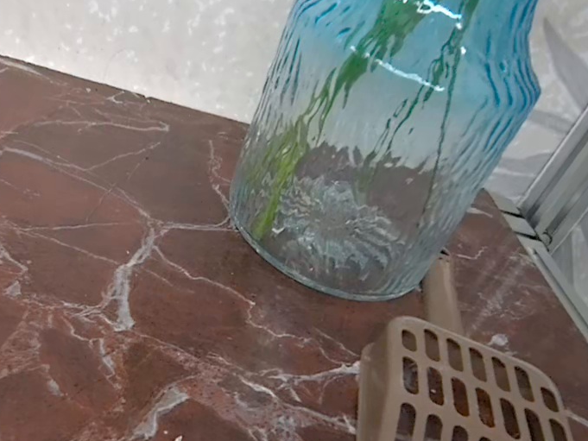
The camera sees the point at x=423, y=221 at a depth of 30 centimetres.
The camera sees the point at x=250, y=292 at a depth of 30 centimetres.
The camera sees the point at x=248, y=239 at a depth of 33 centimetres.
The camera sees the point at x=97, y=49 at a depth of 44 centimetres.
The camera sees the point at x=92, y=394 at a depth of 21 centimetres.
